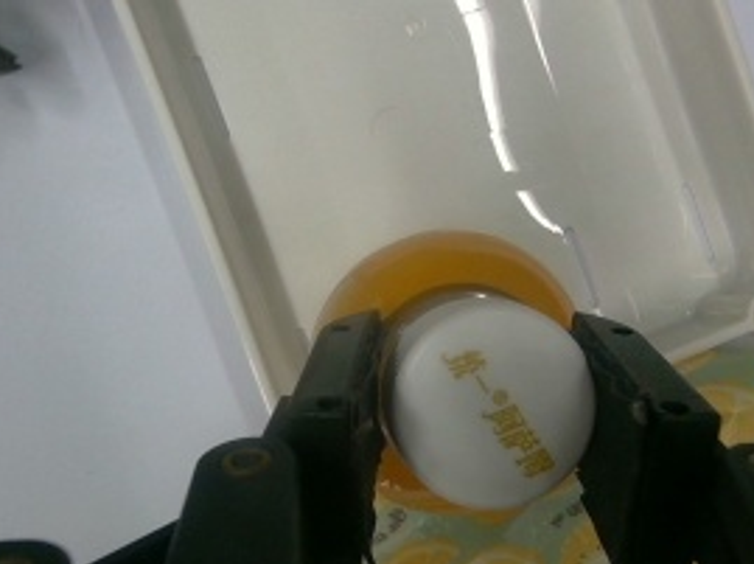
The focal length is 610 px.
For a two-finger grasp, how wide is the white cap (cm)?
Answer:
3.1 centimetres
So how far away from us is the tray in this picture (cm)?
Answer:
25.0 centimetres
